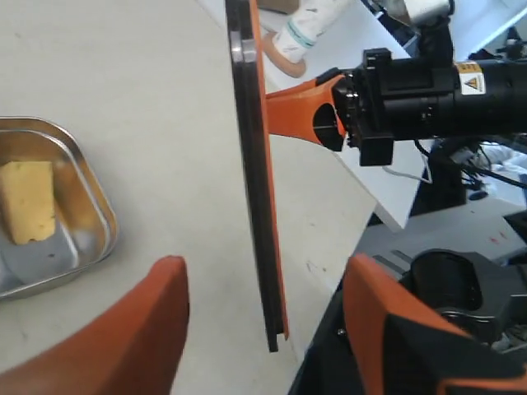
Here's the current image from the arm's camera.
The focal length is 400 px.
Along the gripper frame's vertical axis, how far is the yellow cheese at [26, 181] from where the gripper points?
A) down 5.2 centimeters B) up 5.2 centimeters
A)
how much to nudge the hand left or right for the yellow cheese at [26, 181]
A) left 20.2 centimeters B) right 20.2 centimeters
A)
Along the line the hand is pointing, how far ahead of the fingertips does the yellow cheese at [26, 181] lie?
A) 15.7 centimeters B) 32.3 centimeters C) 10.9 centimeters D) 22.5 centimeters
D)
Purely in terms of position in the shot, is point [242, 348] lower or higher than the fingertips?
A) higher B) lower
B)
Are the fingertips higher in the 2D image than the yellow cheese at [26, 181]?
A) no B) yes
A)
